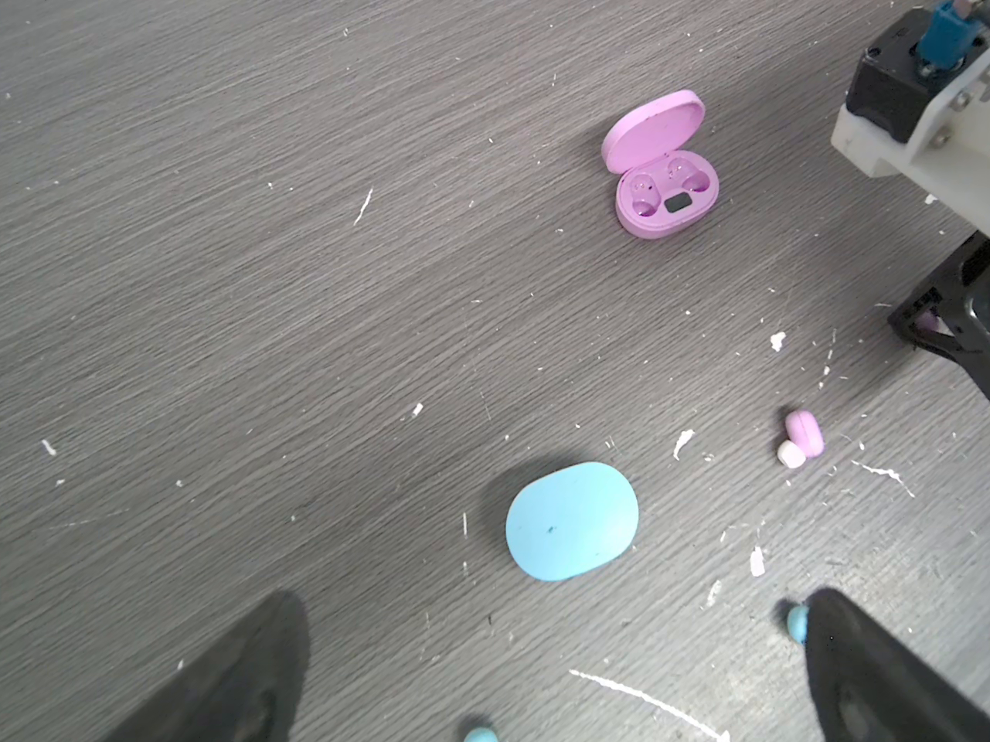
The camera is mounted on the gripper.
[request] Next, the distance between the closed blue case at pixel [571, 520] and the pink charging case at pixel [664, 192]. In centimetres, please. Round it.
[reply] Around 17 centimetres.
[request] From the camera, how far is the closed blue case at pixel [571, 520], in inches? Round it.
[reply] Around 9 inches.
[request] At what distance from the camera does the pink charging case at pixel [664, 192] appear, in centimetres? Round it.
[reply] Around 28 centimetres.
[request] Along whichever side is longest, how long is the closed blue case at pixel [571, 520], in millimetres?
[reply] Around 59 millimetres.
